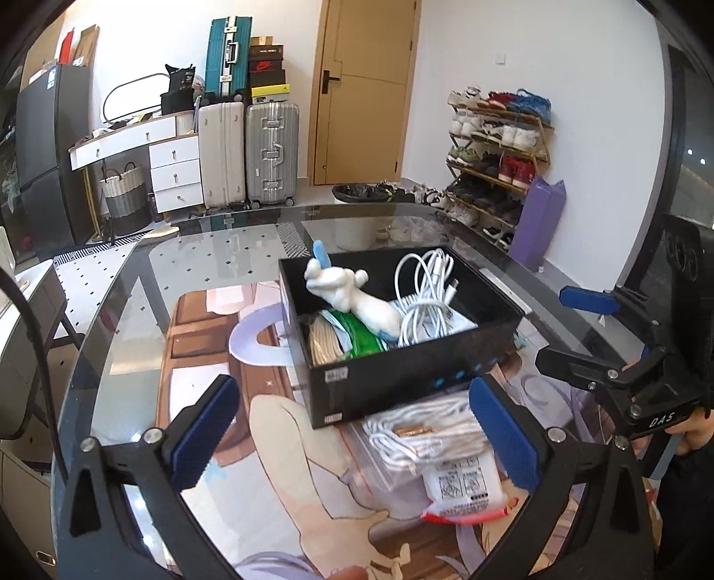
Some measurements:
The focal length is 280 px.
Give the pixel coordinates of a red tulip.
Not in this picture
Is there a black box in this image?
Yes
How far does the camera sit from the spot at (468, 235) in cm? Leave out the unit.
53.8
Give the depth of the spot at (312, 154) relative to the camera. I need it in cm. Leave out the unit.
209.7
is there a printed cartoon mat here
Yes
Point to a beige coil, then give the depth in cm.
(324, 341), 21.6 centimetres
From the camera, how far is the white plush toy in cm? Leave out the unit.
21.8
